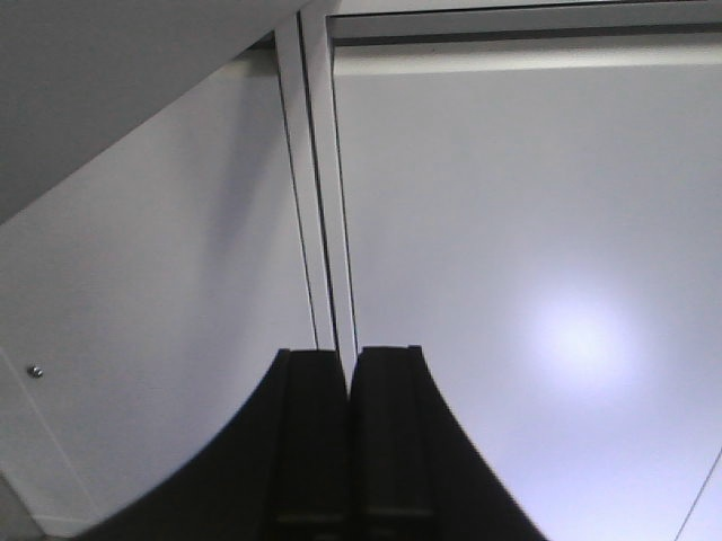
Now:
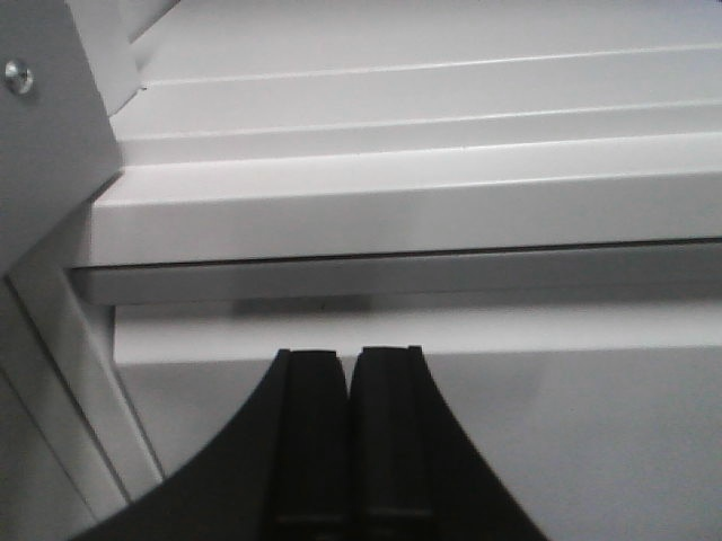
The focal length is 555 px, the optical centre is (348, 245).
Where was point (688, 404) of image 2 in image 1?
[602, 94]
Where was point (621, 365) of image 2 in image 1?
[568, 69]
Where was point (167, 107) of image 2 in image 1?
out of view
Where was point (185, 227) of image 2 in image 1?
out of view
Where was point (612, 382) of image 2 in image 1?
[564, 80]
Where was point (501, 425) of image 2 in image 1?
[510, 108]
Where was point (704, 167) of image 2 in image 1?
out of view
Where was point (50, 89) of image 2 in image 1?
out of view
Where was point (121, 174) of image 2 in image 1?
out of view
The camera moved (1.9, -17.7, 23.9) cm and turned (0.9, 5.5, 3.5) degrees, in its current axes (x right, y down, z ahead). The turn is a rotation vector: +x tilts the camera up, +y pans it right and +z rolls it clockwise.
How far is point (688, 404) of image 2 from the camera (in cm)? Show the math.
In image 1: (602, 94)
Lens distortion: small
Without the rotation = (602, 94) rotated by (-0.9, -5.5, -3.5) degrees = (530, 96)
Shift in y = 96 - 404 = -308 px
Pixels from centre = 96 - 245 = -149 px
Depth = (focal length · move down - pixels from centre · move ahead) / shift = (555 · (-17.7) - (-149) · 23.9) / (-308) = (-9823.5 - (-3561.1)) / (-308) = -6262.4 / (-308) = 20.3 cm
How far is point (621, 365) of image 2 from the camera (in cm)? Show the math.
In image 1: (568, 69)
Lens distortion: small
Without the rotation = (568, 69) rotated by (-0.9, -5.5, -3.5) degrees = (497, 73)
Shift in y = 73 - 365 = -292 px
Pixels from centre = 73 - 245 = -172 px
Depth = (focal length · move down - pixels from centre · move ahead) / shift = (555 · (-17.7) - (-172) · 23.9) / (-292) = (-9823.5 - (-4110.8)) / (-292) = -5712.7 / (-292) = 19.6 cm
